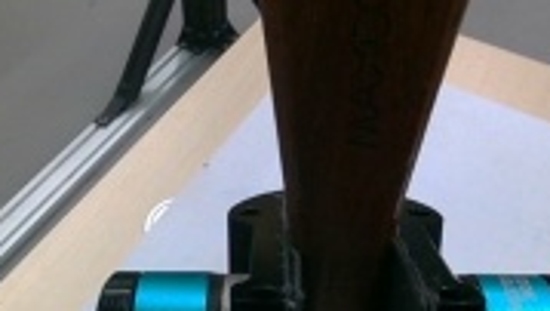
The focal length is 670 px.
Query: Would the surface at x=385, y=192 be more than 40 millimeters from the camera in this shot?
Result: yes
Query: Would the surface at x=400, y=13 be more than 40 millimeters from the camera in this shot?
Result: yes
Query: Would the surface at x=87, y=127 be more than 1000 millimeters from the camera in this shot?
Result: yes
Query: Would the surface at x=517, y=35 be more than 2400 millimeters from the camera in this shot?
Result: no
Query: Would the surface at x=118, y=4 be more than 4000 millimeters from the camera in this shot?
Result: no
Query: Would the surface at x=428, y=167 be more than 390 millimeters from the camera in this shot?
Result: yes
